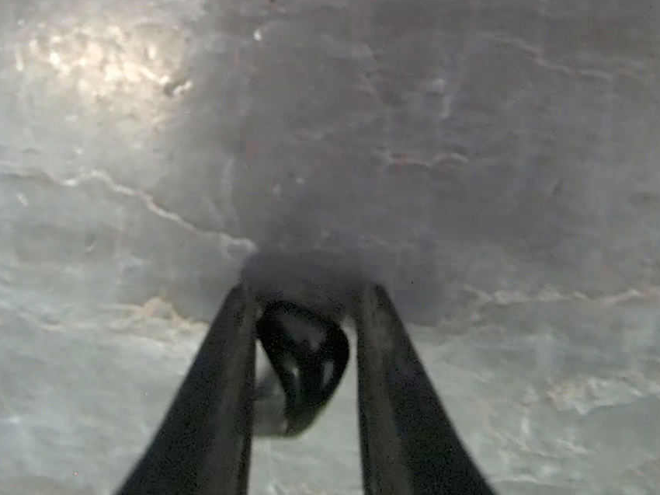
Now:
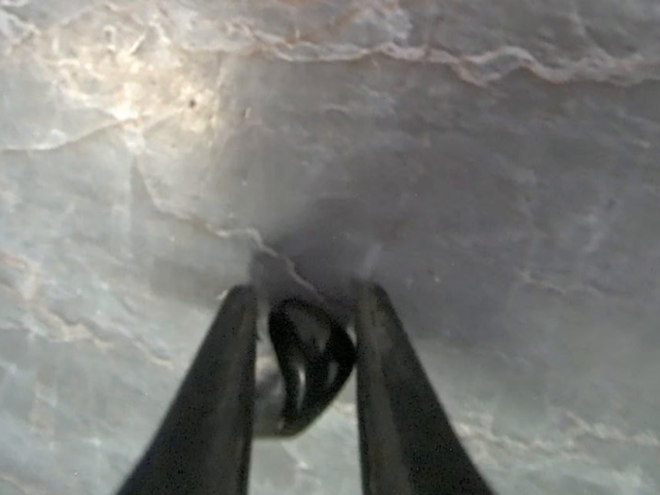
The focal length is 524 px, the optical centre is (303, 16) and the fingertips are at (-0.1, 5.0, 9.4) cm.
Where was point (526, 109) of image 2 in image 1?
out of view
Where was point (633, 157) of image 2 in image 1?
[464, 5]
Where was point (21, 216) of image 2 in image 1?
out of view
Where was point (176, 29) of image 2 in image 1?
out of view
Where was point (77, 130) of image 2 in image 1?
out of view
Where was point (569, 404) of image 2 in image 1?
[464, 278]
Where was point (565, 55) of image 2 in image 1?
out of view
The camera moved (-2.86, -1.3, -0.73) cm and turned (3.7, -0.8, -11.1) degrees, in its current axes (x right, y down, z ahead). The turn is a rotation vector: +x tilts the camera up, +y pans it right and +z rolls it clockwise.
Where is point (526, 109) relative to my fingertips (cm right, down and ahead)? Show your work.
Match in image 1: out of view, so can't triangulate
Depth by eye ≈ 8.4 cm
Right of the camera = (x - centre x) * depth / focal length = (526 - 303) * 8.4 / 524 = 3.6 cm
Down from the camera = (y - centre y) * depth / focal length = (109 - 16) * 8.4 / 524 = 1.5 cm
Offset = (right, down, depth) - fingertips = (3.6, 1.5, 8.4) - (-0.1, 5.0, 9.4) = (3.7, -3.5, -1.0) cm
Between the fingers? no
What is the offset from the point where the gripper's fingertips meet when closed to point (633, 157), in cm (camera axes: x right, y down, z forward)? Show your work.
Match in image 1: (464, 5)
Lens distortion: small
With the camera's turn undone = (464, 5) rotated by (-3.7, 0.8, 11.1) degrees = (468, 71)
Shift in x = 468 - 633 = -165 px
Pixels from centre = 468 - 303 = 165 px
Depth = (focal length * move right - pixels from centre * move ahead) / shift = (524 * (-2.86) - 165 * (-0.73)) / (-165) = (-1498.64 - (-120.45)) / (-165) = -1378.19 / (-165) = 8.4 cm
Right of the camera ≈ 5.3 cm
Down from the camera ≈ 2.1 cm
Offset = (right, down, depth) - fingertips = (5.3, 2.1, 8.4) - (-0.1, 5.0, 9.4) = (5.4, -2.9, -1.0) cm
Between the fingers? no
